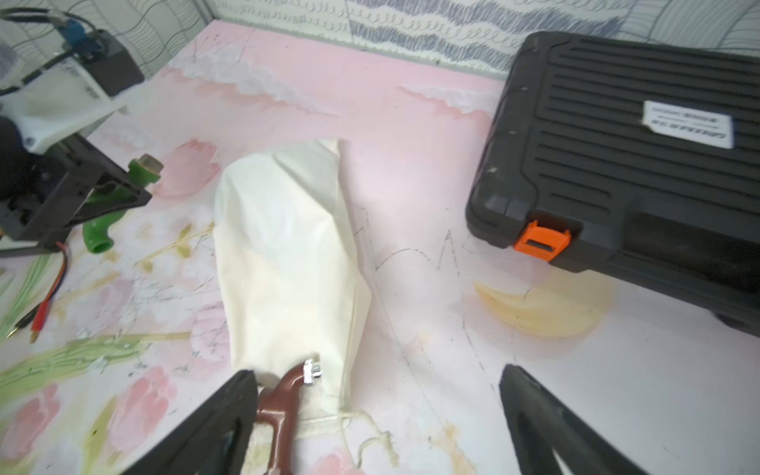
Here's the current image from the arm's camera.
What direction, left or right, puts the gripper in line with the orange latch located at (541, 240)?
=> right
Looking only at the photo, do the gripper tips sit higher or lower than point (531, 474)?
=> higher
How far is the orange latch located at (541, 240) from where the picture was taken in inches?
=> 10.0 inches
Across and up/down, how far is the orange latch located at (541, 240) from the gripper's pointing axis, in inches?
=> 6.1 inches right, 1.3 inches down
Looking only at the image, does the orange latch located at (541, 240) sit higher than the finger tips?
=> yes
